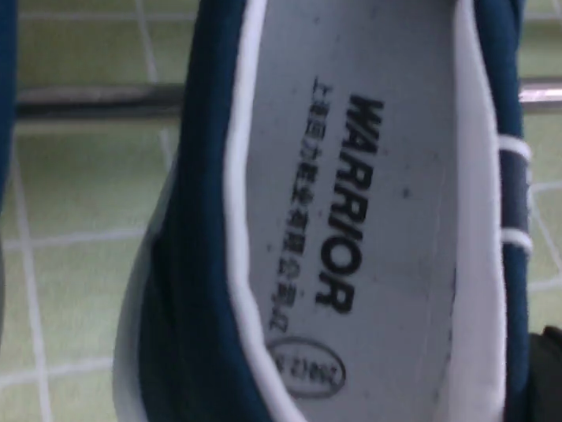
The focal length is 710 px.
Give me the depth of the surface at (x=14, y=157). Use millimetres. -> In this image, the depth of the surface at (x=14, y=157) is roughly 217 millimetres.
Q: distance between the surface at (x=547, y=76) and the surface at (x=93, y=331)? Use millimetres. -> A straight line from the surface at (x=547, y=76) to the surface at (x=93, y=331) would be 214 millimetres long.
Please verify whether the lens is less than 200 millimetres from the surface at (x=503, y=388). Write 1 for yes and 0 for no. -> 1
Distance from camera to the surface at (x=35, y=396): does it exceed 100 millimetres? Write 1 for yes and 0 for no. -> 1
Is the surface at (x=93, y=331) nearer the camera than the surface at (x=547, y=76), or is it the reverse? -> From the camera's viewpoint, the closer of the surface at (x=93, y=331) and the surface at (x=547, y=76) is the surface at (x=93, y=331).
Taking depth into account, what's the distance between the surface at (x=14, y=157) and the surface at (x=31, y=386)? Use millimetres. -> As the crow flies, the surface at (x=14, y=157) to the surface at (x=31, y=386) is 69 millimetres.
